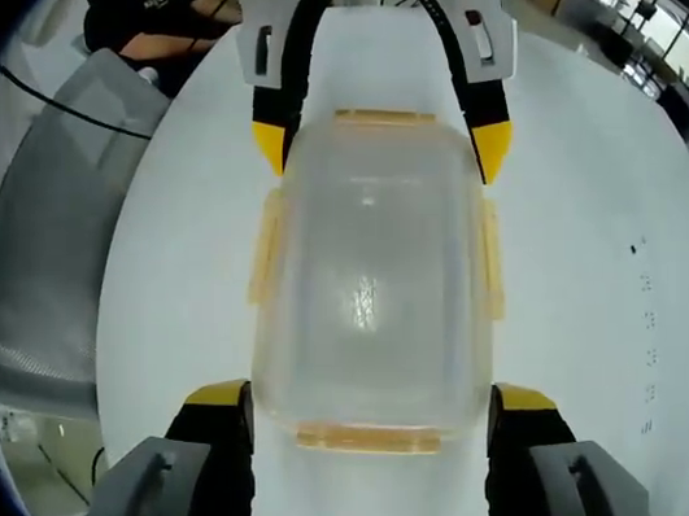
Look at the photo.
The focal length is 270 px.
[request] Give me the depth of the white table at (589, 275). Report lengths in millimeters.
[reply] ~178 mm
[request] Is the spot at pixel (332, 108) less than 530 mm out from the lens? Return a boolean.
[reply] True
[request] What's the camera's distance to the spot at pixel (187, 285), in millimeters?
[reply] ~206 mm
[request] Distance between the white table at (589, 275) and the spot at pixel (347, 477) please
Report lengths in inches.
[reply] ~10.5 in
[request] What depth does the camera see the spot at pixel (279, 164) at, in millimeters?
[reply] ~160 mm
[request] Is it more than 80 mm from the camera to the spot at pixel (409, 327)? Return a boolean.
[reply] True
